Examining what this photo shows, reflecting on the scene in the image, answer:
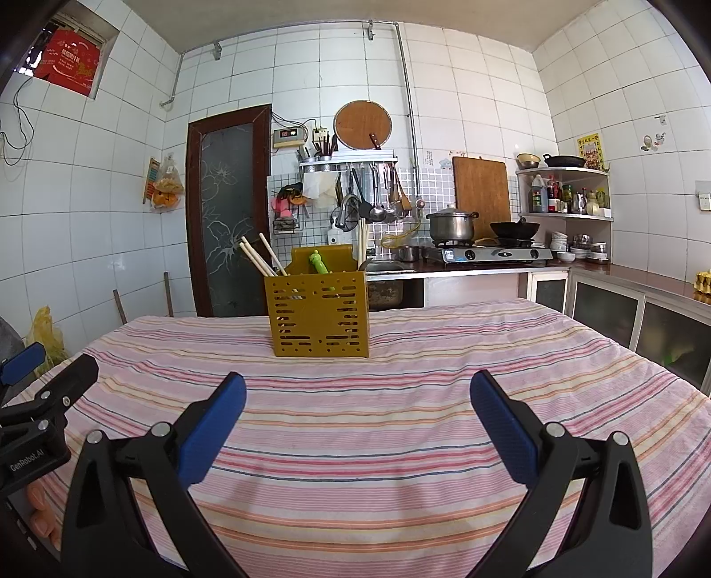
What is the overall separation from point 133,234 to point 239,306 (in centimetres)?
90.4

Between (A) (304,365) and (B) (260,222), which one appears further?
(B) (260,222)

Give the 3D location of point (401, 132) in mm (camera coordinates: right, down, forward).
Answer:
(295, -1040, 1557)

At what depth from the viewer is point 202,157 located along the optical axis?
1.538m

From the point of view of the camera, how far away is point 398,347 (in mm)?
421

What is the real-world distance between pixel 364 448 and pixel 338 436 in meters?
0.030

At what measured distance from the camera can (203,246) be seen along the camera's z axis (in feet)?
5.486

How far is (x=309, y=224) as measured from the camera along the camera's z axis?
5.407 feet

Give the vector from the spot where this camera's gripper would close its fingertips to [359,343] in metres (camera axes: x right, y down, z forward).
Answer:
(0.003, 0.041, 0.277)

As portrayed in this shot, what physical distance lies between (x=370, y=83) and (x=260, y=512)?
6.792 ft

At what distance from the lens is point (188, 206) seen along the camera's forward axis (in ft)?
5.236

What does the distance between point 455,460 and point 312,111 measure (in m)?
1.901

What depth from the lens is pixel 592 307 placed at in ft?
3.455

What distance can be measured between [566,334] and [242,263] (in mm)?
1771

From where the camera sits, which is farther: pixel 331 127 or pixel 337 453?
pixel 331 127

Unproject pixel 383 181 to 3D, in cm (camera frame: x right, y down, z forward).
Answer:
(16.5, -67.3, 157.8)

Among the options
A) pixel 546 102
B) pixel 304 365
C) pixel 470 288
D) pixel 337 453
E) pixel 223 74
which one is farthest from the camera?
pixel 546 102

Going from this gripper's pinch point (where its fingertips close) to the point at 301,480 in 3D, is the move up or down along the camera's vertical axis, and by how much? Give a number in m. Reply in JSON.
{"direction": "down", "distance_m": 0.113}

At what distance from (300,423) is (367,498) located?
11.6 centimetres

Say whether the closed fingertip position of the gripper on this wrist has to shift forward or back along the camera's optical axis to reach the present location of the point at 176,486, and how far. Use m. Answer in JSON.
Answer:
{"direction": "back", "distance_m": 0.088}

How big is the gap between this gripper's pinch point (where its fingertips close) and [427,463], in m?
0.133

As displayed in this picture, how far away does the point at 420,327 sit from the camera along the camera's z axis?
49.2 cm

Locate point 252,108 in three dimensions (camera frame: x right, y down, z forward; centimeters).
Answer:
(-71.2, -125.5, 147.0)

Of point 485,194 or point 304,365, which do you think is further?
point 485,194

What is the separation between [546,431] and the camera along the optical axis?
0.059 meters

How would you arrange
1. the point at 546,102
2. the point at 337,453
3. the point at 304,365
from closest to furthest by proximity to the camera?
the point at 337,453, the point at 304,365, the point at 546,102

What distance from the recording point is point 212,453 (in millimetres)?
69
